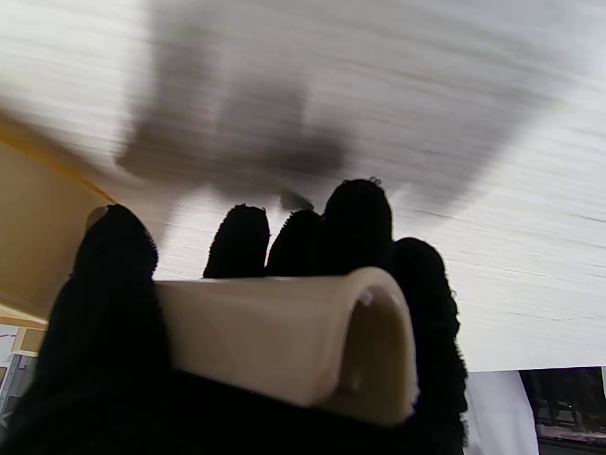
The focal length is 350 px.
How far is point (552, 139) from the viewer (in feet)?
0.310

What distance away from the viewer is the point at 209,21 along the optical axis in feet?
0.231

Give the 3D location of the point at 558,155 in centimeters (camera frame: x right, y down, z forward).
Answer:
(6.9, -2.0, 9.9)

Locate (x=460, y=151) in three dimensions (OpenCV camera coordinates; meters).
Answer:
(0.044, -0.021, 0.101)

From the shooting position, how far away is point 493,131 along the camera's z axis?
9.3cm

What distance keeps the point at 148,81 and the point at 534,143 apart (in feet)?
0.334

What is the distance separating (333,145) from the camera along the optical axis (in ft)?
0.335

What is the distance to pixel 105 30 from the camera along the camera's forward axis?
0.073m

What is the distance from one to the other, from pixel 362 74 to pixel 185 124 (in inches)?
2.02

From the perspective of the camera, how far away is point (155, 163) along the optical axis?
0.117 meters

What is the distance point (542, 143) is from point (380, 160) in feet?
0.135

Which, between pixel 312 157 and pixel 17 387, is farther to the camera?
pixel 17 387

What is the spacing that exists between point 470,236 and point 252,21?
0.118m

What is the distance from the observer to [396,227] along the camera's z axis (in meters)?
0.145

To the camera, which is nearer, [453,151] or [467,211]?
[453,151]

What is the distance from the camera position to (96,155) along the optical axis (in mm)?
114

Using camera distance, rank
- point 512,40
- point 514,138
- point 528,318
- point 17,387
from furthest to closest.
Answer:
point 17,387, point 528,318, point 514,138, point 512,40

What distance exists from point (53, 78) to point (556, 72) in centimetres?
11.9

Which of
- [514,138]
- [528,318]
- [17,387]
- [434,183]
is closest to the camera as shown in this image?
[514,138]

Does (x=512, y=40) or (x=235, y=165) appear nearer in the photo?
(x=512, y=40)

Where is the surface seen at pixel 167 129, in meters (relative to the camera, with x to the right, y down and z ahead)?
(-0.041, -0.029, 0.101)

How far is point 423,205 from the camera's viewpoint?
0.128 meters
